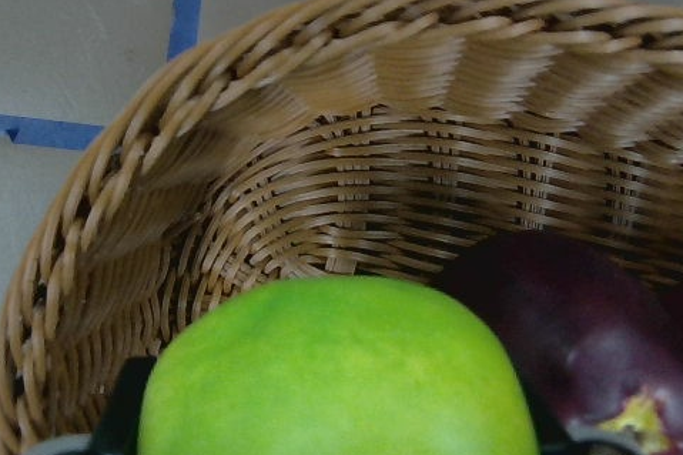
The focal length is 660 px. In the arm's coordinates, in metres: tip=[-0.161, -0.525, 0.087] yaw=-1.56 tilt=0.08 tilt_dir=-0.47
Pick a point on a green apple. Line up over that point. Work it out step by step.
Green apple: at (340, 387)
Going straight down, the gripper lands at: (312, 382)
Offset right in the image ≈ 0.001 m
Offset up in the image ≈ 0.013 m
Image right, in the arm's axes = (cos(yaw), sin(yaw)) = (cos(-1.56), sin(-1.56)) = (0.011, -1.000)
Image up, in the arm's axes = (-sin(yaw), cos(yaw)) = (1.000, 0.011)
Move = offset right × image right + offset up × image up = 0.001 × (0.011, -1.000) + 0.013 × (1.000, 0.011) = (0.013, -0.001) m
Target = tip + move = (-0.161, -0.525) + (0.013, -0.001) = (-0.148, -0.526) m
Length of the move = √(0.013² + (-0.001)²) = 0.013 m
Lined up before the move (within 0.02 m)? 0.013 < 0.02, so yes
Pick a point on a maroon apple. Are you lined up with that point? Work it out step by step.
Maroon apple: at (582, 337)
Going straight down, the gripper lands at: (312, 382)
Offset right in the image ≈ 0.071 m
Offset up in the image ≈ 0.005 m
Image right, in the arm's axes = (cos(yaw), sin(yaw)) = (cos(-1.56), sin(-1.56)) = (0.011, -1.000)
Image up, in the arm's axes = (-sin(yaw), cos(yaw)) = (1.000, 0.011)
Move = offset right × image right + offset up × image up = 0.071 × (0.011, -1.000) + 0.005 × (1.000, 0.011) = (0.006, -0.071) m
Target = tip + move = (-0.161, -0.525) + (0.006, -0.071) = (-0.155, -0.596) m
Length of the move = √(0.006² + (-0.071)²) = 0.071 m
Lined up (within 0.02 m)? 0.071 ≥ 0.02, so no
